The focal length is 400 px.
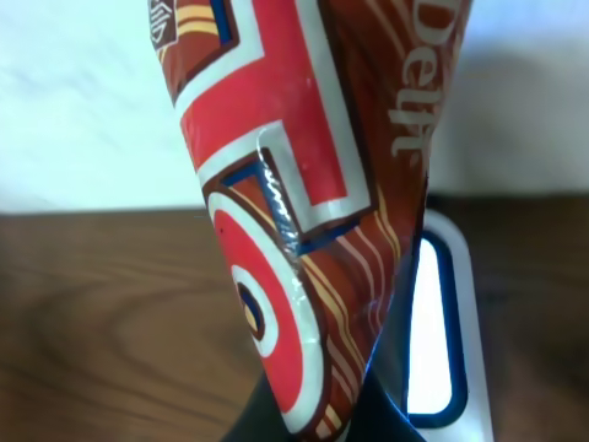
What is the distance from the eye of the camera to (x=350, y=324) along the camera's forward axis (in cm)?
6.2

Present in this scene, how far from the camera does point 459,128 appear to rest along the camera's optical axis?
0.213 m

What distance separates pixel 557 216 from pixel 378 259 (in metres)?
0.234

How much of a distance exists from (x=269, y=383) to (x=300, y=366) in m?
0.013

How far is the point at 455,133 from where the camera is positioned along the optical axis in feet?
0.714

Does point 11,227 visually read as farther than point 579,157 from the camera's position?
Yes

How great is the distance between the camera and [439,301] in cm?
16.8

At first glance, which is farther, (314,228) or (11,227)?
(11,227)

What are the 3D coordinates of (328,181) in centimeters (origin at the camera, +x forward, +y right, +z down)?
(6.0, 0.5, -0.6)

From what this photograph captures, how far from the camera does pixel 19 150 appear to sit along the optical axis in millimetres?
301

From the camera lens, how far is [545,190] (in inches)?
9.92

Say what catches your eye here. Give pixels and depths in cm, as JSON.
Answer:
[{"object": "white scanner", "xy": [444, 322], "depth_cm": 16.6}]

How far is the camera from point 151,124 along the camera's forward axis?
25.0 cm

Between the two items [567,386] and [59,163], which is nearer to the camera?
[567,386]

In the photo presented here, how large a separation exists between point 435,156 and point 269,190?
0.663 feet

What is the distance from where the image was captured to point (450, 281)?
0.550ft

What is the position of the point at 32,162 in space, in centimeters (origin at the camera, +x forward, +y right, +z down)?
(31.4, -20.3, -4.5)

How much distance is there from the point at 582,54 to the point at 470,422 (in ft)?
0.529
